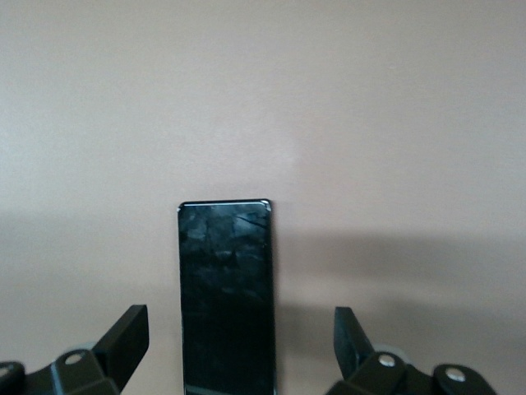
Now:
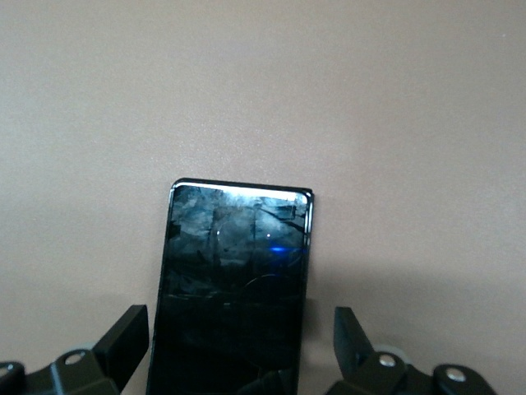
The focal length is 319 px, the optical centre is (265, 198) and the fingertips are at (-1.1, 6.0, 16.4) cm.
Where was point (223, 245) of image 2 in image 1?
[216, 243]
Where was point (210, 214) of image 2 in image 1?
[204, 223]
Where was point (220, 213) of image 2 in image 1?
[210, 222]
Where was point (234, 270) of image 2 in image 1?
[224, 257]
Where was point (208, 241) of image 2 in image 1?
[205, 241]
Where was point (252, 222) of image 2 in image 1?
[231, 225]
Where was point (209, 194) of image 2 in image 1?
[201, 210]
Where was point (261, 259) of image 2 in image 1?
[241, 248]
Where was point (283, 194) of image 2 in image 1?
[249, 203]
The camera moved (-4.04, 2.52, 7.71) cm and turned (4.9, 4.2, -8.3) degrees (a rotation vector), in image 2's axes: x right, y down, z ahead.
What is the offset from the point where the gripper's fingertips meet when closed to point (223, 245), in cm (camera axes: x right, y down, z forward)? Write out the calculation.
Same point in image 1: (216, 243)
Lens distortion: small
Corrected for the turn = (216, 243) rotated by (-4.9, -4.2, 8.3) degrees = (183, 262)
Shift in x = 183 - 223 = -40 px
Pixels from centre = 183 - 265 = -82 px
Depth = (focal length · move right - pixels from centre · move ahead) / shift = (319 · (-4.04) - (-82) · 7.71) / (-40) = (-1288.76 - (-632.22)) / (-40) = -656.54 / (-40) = 16.4 cm
Right of the camera = (x - centre x) · depth / focal length = (223 - 265) · 16.4 / 319 = -2.2 cm
Down from the camera = (y - centre y) · depth / focal length = (245 - 198) · 16.4 / 319 = 2.4 cm
From the fingertips = (right, down, depth) - fingertips = (-2.2, 2.4, 16.4) - (-1.1, 6.0, 16.4) = (-1.1, -3.6, 0.0) cm
Between the fingers? no
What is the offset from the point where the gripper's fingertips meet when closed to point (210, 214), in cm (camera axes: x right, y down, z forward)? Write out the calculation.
Same point in image 1: (204, 223)
Lens distortion: small
Corrected for the turn = (204, 223) rotated by (-4.9, -4.2, 8.3) degrees = (174, 240)
Shift in x = 174 - 210 = -36 px
Pixels from centre = 174 - 265 = -91 px
Depth = (focal length · move right - pixels from centre · move ahead) / shift = (319 · (-4.04) - (-91) · 7.71) / (-36) = (-1288.76 - (-701.61)) / (-36) = -587.15 / (-36) = 16.3 cm
Right of the camera = (x - centre x) · depth / focal length = (210 - 265) · 16.3 / 319 = -2.8 cm
Down from the camera = (y - centre y) · depth / focal length = (214 - 198) · 16.3 / 319 = 0.8 cm
From the fingertips = (right, down, depth) - fingertips = (-2.8, 0.8, 16.3) - (-1.1, 6.0, 16.4) = (-1.7, -5.2, -0.1) cm
Between the fingers? no
